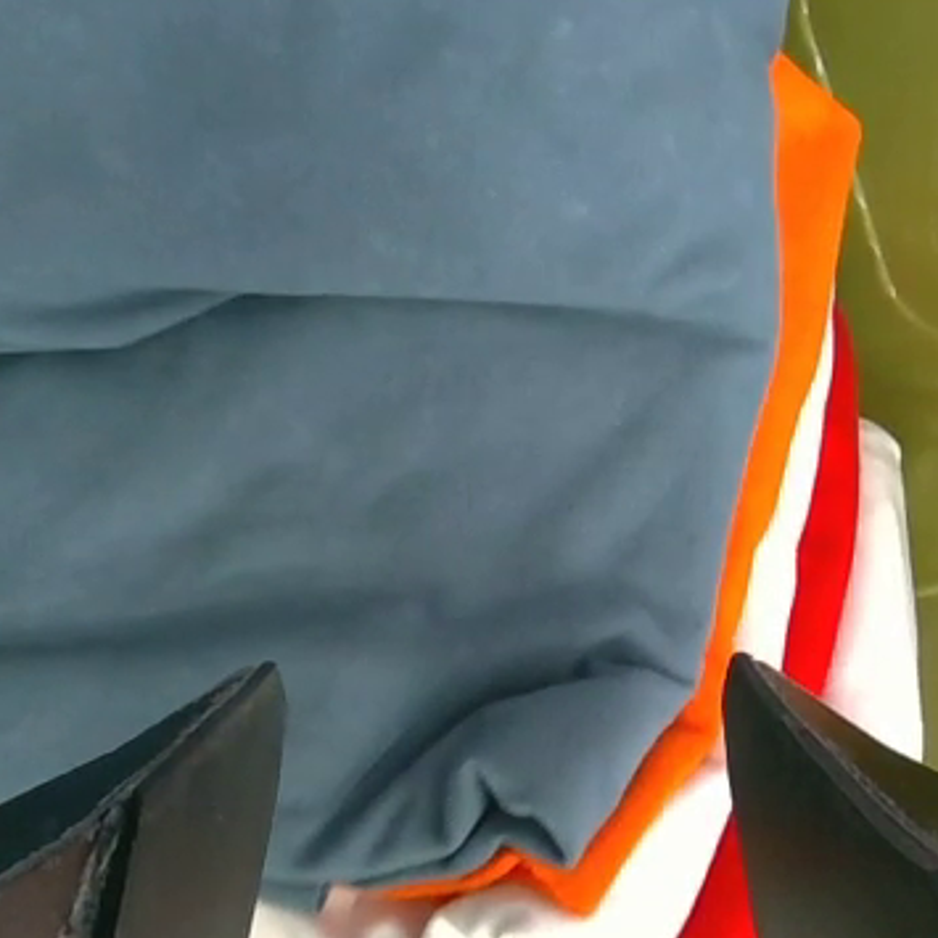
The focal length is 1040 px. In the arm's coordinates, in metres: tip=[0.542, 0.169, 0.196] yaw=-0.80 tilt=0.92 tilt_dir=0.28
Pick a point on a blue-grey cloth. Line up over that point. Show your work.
Blue-grey cloth: at (162, 302)
Going straight down, the gripper lands at: (345, 630)
Gap right in the image ~ -0.030 m
Gap up in the image ~ 0.060 m
Image right, in the arm's axes = (cos(yaw), sin(yaw)) = (cos(-0.80), sin(-0.80)) = (0.697, -0.717)
Image up, in the arm's axes = (-sin(yaw), cos(yaw)) = (0.717, 0.697)
Move = gap right * image right + gap up * image up = -0.030 * (0.697, -0.717) + 0.060 * (0.717, 0.697) = (0.022, 0.063) m
New position = tip + move = (0.542, 0.169) + (0.022, 0.063) = (0.564, 0.232) m
Length of the move = sqrt(0.022**2 + 0.063**2) = 0.067 m
Lined up to begin with (within 0.02 m)? 0.067 >= 0.02, so no
